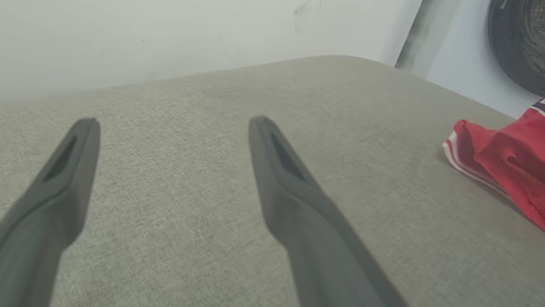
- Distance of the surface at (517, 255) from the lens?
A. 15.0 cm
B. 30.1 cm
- B
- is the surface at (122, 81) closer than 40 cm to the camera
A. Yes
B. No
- B
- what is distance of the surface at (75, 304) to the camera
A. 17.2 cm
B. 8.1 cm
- A
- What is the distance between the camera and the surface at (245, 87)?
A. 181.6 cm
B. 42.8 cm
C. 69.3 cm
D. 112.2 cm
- B
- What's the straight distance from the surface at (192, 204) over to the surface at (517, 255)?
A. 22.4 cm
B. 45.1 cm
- A
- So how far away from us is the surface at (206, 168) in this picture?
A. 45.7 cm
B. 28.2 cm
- B
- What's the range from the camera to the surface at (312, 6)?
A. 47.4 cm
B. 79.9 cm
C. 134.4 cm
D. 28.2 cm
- B
